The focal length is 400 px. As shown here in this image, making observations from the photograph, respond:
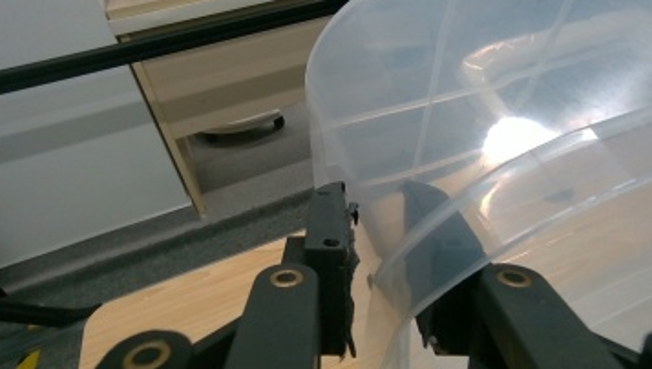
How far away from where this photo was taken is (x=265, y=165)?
1.730 metres

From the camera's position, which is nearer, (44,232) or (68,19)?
(68,19)

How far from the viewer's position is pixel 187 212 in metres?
1.470

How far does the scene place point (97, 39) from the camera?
1.091 metres

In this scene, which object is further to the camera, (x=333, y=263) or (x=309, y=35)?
(x=309, y=35)

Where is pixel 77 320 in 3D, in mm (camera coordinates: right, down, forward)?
(-731, 401, 1167)

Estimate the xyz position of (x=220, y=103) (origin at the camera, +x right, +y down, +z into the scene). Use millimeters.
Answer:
(-352, -270, 1335)

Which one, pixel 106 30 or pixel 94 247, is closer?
pixel 106 30

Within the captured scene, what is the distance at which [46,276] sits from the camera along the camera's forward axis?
137.1cm

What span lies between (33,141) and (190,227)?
1.802 ft

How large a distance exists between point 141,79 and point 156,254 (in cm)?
59.3

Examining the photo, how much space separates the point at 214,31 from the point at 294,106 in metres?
1.247

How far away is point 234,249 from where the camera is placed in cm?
136.0

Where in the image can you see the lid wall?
(515, 139)

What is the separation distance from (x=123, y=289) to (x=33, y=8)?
2.722 ft

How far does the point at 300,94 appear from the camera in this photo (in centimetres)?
142.8

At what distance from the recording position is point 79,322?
117.0cm

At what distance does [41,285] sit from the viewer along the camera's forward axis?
52.70 inches
